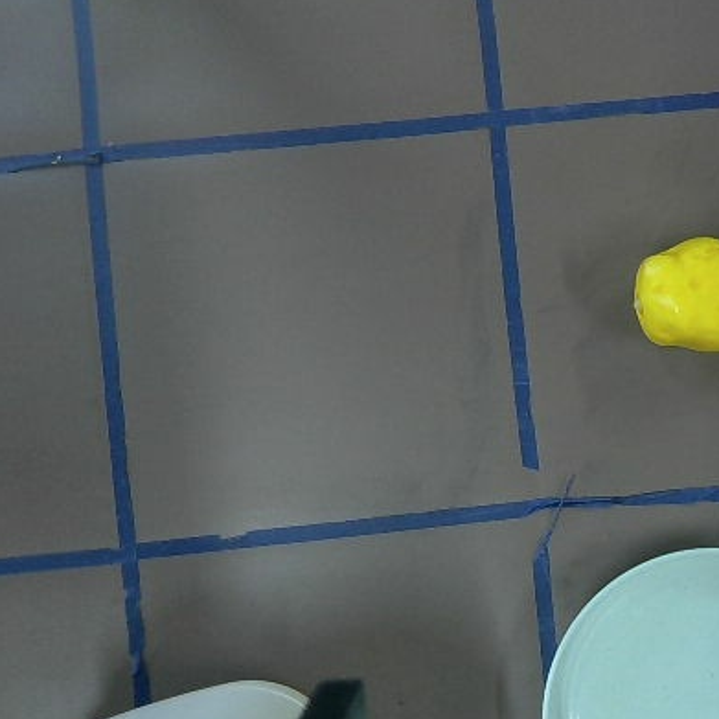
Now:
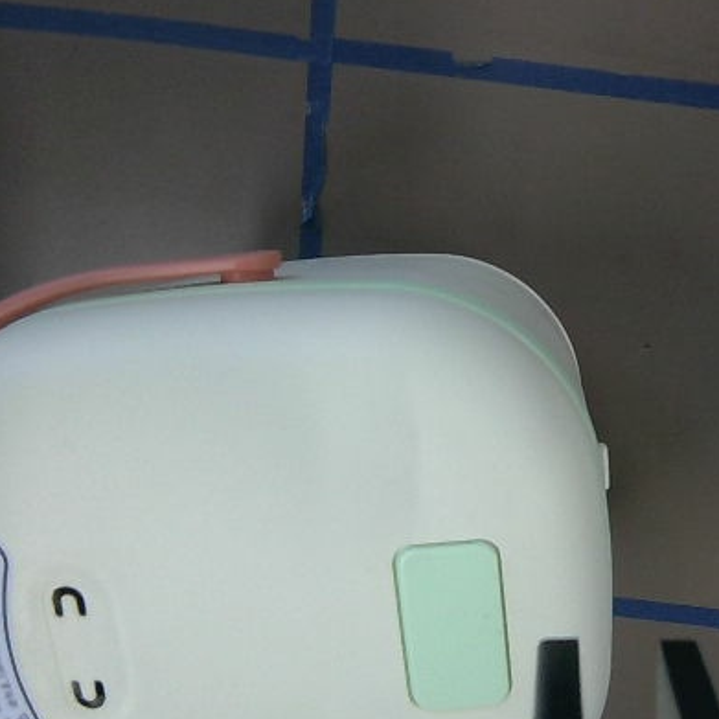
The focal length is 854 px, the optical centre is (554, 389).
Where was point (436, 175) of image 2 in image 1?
[223, 618]
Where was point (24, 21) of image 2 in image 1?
out of view
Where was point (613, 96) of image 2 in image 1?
[335, 538]
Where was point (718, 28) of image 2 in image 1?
[395, 479]
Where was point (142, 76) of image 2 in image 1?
[6, 598]
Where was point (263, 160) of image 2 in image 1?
[99, 636]
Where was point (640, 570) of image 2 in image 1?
out of view
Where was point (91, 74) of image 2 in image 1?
out of view
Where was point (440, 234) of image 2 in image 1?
[233, 658]
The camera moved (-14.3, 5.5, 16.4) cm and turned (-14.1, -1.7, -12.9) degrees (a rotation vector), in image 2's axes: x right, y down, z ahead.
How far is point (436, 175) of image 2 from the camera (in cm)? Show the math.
In image 1: (223, 618)
Lens distortion: small
With the camera's turn undone = (223, 618) rotated by (14.1, 1.7, 12.9) degrees = (241, 330)
Disparity in x = 241 - 436 = -195 px
Pixels from centre = 241 - 554 = -313 px
Depth = (focal length * move right - pixels from centre * move ahead) / disparity = (854 * (-14.3) - (-313) * 16.4) / (-195) = (-12212.2 - (-5133.2)) / (-195) = -7079 / (-195) = 36.3 cm
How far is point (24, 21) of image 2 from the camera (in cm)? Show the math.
In image 1: out of view, so can't triangulate
Depth by eye ≈ 35.2 cm
